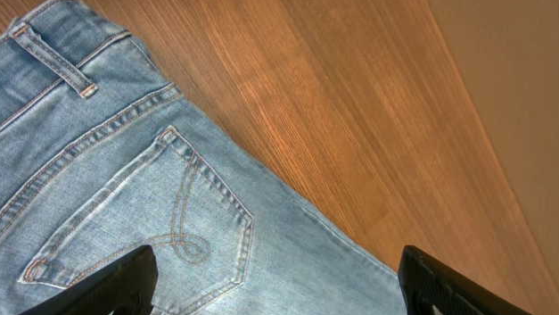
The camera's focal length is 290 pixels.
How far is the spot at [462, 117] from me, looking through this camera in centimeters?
47.6 centimeters
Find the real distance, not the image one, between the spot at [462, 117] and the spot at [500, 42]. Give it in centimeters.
11.9 centimeters
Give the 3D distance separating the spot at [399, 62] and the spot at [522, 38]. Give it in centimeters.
16.8 centimeters
